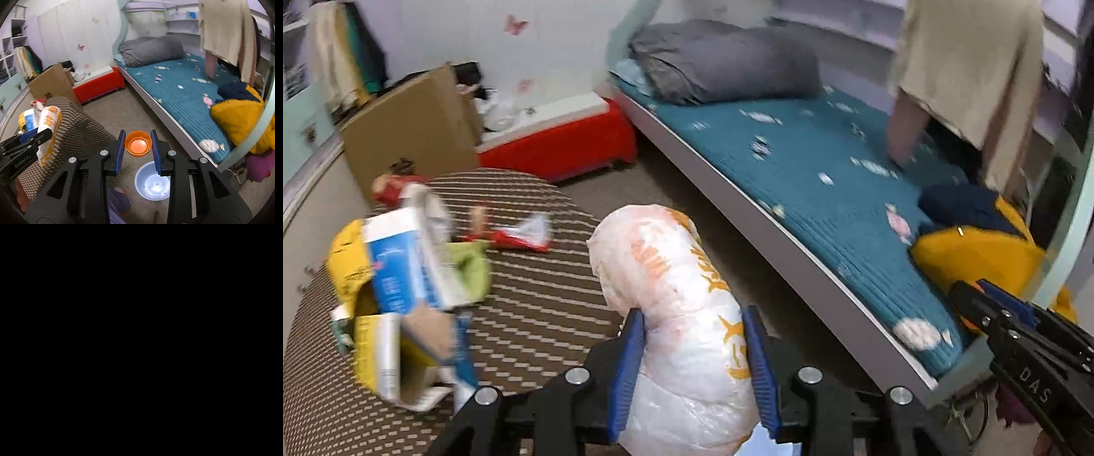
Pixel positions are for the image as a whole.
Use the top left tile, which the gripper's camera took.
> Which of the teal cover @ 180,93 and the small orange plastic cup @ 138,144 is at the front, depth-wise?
The small orange plastic cup
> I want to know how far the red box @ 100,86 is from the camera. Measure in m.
Around 1.498 m
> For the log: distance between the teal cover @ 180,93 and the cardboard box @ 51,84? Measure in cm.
Around 129.0 cm
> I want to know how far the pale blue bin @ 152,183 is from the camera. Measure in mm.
Around 637 mm
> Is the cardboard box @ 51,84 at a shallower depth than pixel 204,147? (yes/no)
No
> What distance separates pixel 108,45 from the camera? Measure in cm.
Around 150.7 cm
